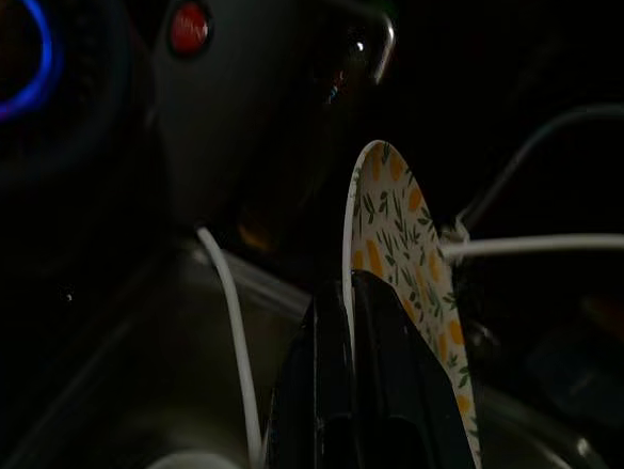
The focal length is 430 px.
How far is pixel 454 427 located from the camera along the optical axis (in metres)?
0.068

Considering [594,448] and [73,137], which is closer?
[73,137]

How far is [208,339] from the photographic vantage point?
1.318ft

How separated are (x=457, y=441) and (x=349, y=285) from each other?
0.128 ft

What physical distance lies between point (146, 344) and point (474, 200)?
340 mm

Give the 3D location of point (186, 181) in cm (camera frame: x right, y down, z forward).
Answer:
(-10.4, -4.5, 36.0)

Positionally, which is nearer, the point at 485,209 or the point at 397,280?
the point at 397,280

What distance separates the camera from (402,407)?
6.7 cm

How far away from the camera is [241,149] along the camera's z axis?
389 millimetres

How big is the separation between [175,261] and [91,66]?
0.657 ft

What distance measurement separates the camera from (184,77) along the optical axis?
0.324 metres

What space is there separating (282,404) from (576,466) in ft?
1.672

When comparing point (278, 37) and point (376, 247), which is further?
point (278, 37)

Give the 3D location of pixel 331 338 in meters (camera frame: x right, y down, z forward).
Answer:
(0.004, 0.019, 0.082)

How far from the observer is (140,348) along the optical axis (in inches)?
14.21

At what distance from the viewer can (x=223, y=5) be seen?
0.326 m

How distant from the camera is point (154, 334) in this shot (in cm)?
37.4
